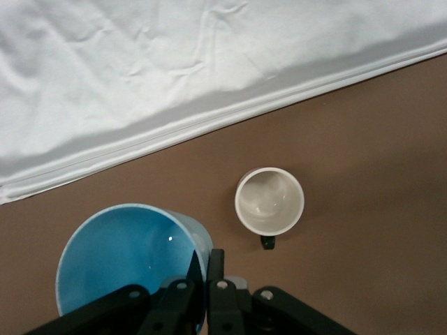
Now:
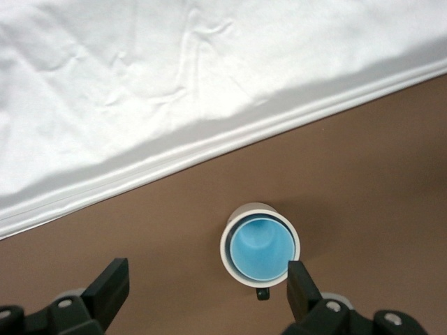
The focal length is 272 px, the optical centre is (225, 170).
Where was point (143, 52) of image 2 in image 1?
[165, 28]
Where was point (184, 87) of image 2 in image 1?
[201, 61]
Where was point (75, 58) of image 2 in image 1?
[102, 30]
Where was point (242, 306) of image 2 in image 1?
[248, 259]
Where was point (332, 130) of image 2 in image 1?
[332, 104]
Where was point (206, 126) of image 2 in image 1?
[221, 97]
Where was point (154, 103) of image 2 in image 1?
[174, 75]
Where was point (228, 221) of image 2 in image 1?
[240, 182]
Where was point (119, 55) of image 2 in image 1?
[143, 29]
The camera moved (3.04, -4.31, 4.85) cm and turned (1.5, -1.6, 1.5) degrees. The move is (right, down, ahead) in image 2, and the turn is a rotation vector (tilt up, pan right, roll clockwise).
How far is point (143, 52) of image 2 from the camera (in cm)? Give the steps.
In image 1: (165, 28)
Lens distortion: small
With the camera's turn undone = (165, 28) rotated by (-1.5, 1.6, -1.5) degrees = (170, 39)
Shift in x = 170 - 143 = 27 px
Pixels from centre = 170 - 225 = -55 px
Depth = (focal length * move right - pixels from centre * move ahead) / shift = (272 * 3.04 - (-55) * 4.85) / 27 = (826.88 - (-266.75)) / 27 = 1093.63 / 27 = 40.5 cm
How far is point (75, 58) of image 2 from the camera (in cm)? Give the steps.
In image 1: (102, 30)
Lens distortion: small
With the camera's turn undone = (102, 30) rotated by (-1.5, 1.6, -1.5) degrees = (109, 44)
Shift in x = 109 - 75 = 34 px
Pixels from centre = 109 - 225 = -116 px
Depth = (focal length * move right - pixels from centre * move ahead) / shift = (272 * 3.04 - (-116) * 4.85) / 34 = (826.88 - (-562.6)) / 34 = 1389.48 / 34 = 40.9 cm
